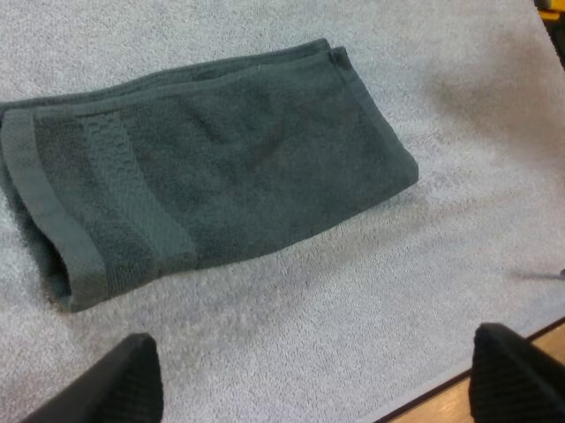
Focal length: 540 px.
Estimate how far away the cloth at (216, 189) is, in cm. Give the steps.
Physical span ≈ 14.7 cm
Opposite edges: (180, 68), (238, 260)
Span in pixels = sqrt((238 - 180)^2 + (260 - 68)^2) = 201 px
Distance = focal length * physical span / span in pixels = 540 * 14.7 / 201 = 39.5 cm
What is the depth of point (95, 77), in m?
0.360
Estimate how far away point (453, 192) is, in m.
0.497
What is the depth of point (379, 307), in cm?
41.8
